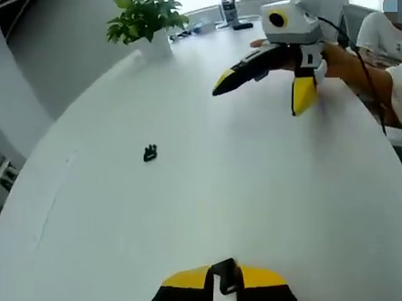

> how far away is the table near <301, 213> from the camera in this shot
152 mm
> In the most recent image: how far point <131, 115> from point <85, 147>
134 mm
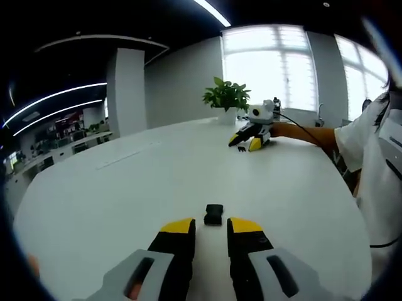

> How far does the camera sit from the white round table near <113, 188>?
203 mm
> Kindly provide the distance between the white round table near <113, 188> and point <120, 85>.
2720 mm
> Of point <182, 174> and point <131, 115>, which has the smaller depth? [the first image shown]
point <182, 174>
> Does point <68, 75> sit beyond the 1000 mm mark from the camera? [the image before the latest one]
yes
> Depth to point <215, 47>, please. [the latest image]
1873 mm
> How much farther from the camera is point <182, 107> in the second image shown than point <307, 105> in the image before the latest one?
2482 mm
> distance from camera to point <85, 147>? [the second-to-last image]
394 mm
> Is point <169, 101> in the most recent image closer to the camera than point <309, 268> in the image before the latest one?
no
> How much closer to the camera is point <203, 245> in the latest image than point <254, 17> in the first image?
1077 mm
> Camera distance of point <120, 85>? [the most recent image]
1899 mm
